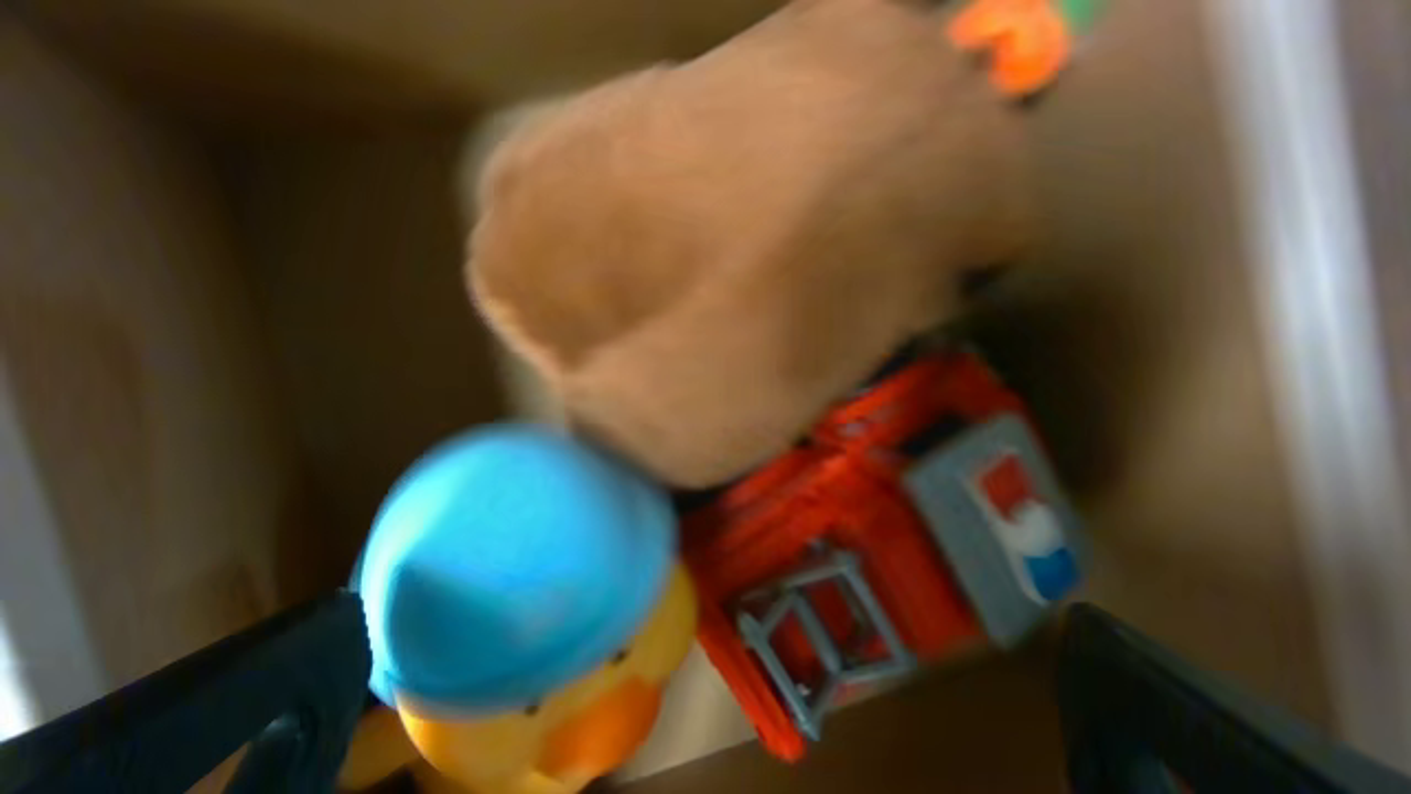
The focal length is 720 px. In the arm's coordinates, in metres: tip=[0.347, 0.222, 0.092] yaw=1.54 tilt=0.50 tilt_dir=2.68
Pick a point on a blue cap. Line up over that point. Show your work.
Blue cap: at (519, 596)
Where the gripper would land: (660, 598)
Gap right in the picture ≈ -0.024 m
Gap up in the picture ≈ 0.002 m
Picture right, in the arm's axes = (cos(yaw), sin(yaw)) = (cos(1.54), sin(1.54)) = (0.031, 1.000)
Picture up, in the arm's axes = (-sin(yaw), cos(yaw)) = (-1.000, 0.031)
Move = gap right * picture right + gap up * picture up = -0.024 * (0.031, 1.000) + 0.002 * (-1.000, 0.031) = (-0.003, -0.024) m
New position = tip + move = (0.347, 0.222) + (-0.003, -0.024) = (0.344, 0.198) m
Length of the move = sqrt((-0.003)^2 + (-0.024)^2) = 0.024 m
Lined up before moving (within 0.02 m)? 0.024 >= 0.02, so no
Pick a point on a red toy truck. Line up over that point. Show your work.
Red toy truck: at (885, 561)
Where the gripper would land: (660, 598)
Gap right in the picture ≈ 0.041 m
Gap up in the picture ≈ 0.005 m
Picture right, in the arm's axes = (cos(yaw), sin(yaw)) = (cos(1.54), sin(1.54)) = (0.031, 1.000)
Picture up, in the arm's axes = (-sin(yaw), cos(yaw)) = (-1.000, 0.031)
Move = gap right * picture right + gap up * picture up = 0.041 * (0.031, 1.000) + 0.005 * (-1.000, 0.031) = (-0.004, 0.041) m
New position = tip + move = (0.347, 0.222) + (-0.004, 0.041) = (0.343, 0.263) m
Length of the move = sqrt((-0.004)^2 + 0.041^2) = 0.041 m
Lined up before moving (within 0.02 m)? 0.041 >= 0.02, so no
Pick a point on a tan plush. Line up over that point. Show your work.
Tan plush: at (750, 263)
Where the gripper would land: (660, 598)
Gap right in the picture ≈ 0.010 m
Gap up in the picture ≈ 0.055 m
Picture right, in the arm's axes = (cos(yaw), sin(yaw)) = (cos(1.54), sin(1.54)) = (0.031, 1.000)
Picture up, in the arm's axes = (-sin(yaw), cos(yaw)) = (-1.000, 0.031)
Move = gap right * picture right + gap up * picture up = 0.010 * (0.031, 1.000) + 0.055 * (-1.000, 0.031) = (-0.055, 0.012) m
New position = tip + move = (0.347, 0.222) + (-0.055, 0.012) = (0.292, 0.234) m
Length of the move = sqrt((-0.055)^2 + 0.012^2) = 0.056 m
Lined up before moving (within 0.02 m)? 0.056 >= 0.02, so no
